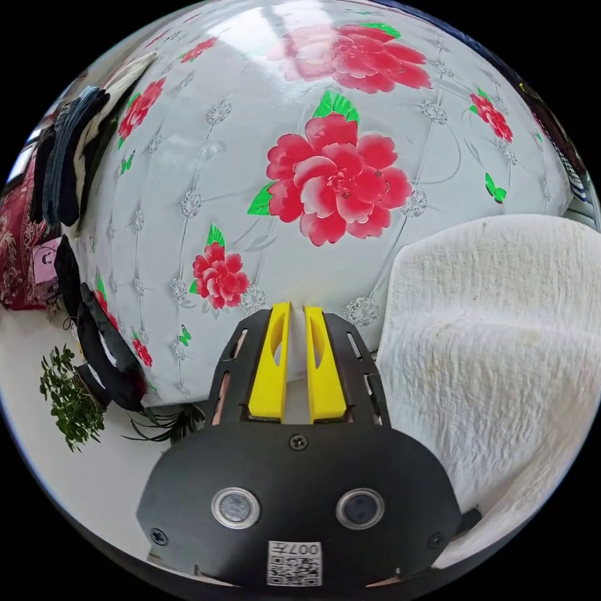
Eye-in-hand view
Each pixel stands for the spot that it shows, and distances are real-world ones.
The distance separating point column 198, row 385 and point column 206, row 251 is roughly 28.6cm.
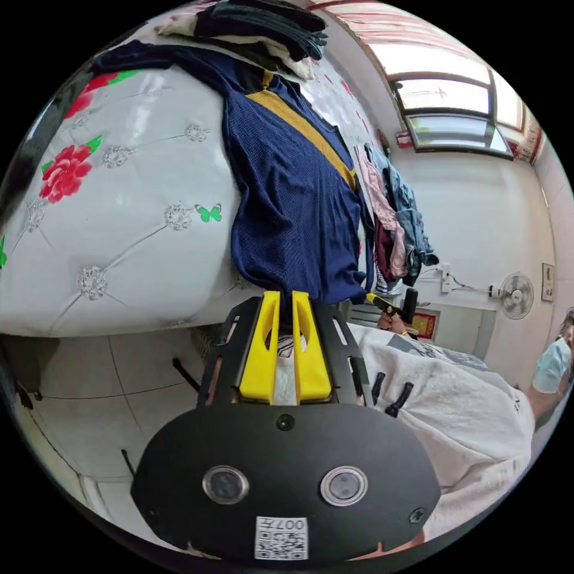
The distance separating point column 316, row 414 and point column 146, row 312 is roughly 22.1cm.
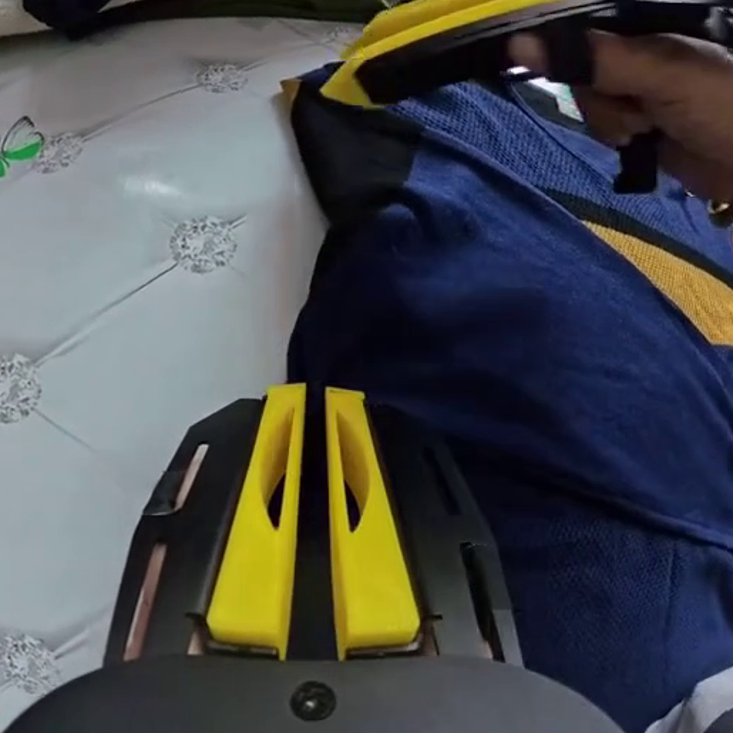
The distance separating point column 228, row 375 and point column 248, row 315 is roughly 3.4cm.
